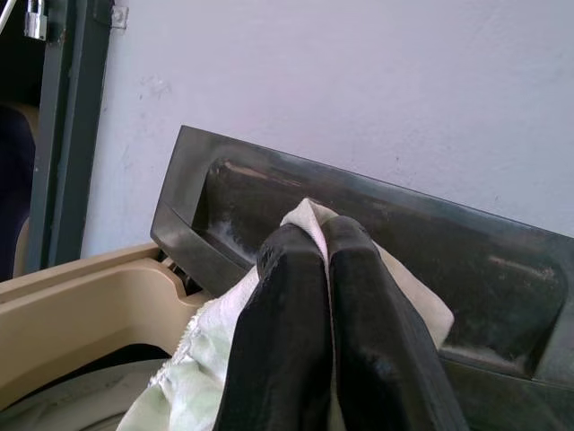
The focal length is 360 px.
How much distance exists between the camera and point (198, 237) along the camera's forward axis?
14.88 inches

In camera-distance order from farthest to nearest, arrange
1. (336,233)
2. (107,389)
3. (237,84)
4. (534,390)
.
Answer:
(237,84), (107,389), (534,390), (336,233)

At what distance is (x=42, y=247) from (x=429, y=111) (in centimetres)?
74.5

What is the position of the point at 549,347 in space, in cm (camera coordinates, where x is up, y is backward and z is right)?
(-9.5, -25.2, 18.2)

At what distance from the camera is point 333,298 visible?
0.229 feet

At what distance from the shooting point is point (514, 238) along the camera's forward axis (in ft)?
0.887

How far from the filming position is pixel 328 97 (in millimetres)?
457

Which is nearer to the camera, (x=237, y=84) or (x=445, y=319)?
(x=445, y=319)

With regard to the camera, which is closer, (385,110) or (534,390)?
(534,390)

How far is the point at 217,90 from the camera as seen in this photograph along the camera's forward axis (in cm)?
53.7

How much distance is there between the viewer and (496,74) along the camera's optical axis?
1.215 feet

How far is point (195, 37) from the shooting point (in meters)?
0.547

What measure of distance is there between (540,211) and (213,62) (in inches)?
17.94

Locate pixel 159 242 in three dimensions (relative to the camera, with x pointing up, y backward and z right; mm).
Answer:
(-35, -402, -141)

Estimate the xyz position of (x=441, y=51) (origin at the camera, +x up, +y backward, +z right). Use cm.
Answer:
(17.1, -39.0, 16.6)

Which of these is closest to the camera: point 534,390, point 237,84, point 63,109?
point 534,390

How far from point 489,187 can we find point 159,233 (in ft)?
1.181

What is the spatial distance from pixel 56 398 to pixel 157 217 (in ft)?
0.650

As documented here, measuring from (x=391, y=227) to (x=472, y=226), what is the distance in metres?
0.060

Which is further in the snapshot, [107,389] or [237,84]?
[237,84]

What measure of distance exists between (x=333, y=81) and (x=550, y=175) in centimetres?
25.7

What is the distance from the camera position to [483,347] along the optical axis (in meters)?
0.268

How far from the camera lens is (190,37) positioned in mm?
550
